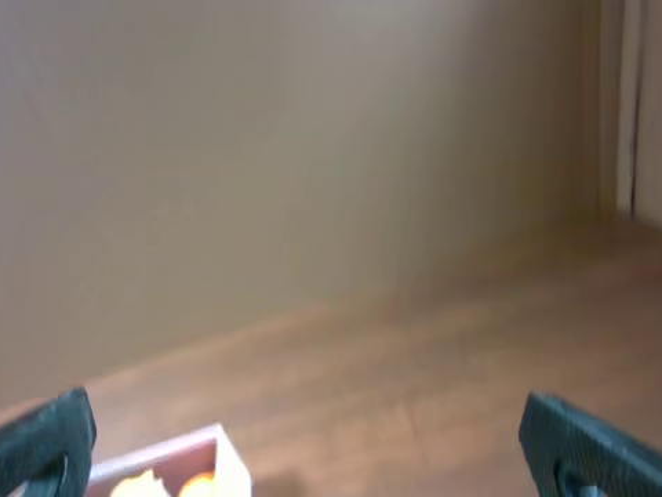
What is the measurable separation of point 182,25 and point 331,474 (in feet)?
1.973

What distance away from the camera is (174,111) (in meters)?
0.646

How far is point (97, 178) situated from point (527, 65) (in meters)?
0.684

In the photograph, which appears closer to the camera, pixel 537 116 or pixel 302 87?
pixel 302 87

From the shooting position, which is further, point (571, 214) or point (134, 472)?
point (571, 214)

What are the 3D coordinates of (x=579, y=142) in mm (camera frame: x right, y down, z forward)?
(420, -178, 762)

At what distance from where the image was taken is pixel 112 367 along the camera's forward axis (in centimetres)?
81.6

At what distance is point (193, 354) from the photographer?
80.1 centimetres

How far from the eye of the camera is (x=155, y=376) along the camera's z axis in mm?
775

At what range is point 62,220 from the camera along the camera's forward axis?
2.267ft

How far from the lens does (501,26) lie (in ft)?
2.177

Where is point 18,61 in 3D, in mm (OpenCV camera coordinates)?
(-425, -255, 591)

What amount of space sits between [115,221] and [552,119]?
72.7 centimetres

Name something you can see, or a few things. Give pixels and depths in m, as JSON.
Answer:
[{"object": "plain wall", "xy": [226, 152], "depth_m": 0.683}, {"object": "container", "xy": [178, 463], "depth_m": 0.493}]

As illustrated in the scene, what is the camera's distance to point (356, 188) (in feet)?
2.422

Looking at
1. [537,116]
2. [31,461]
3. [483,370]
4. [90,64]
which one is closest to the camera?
[31,461]

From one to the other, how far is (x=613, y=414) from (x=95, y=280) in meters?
0.750

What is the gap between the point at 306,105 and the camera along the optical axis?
671mm
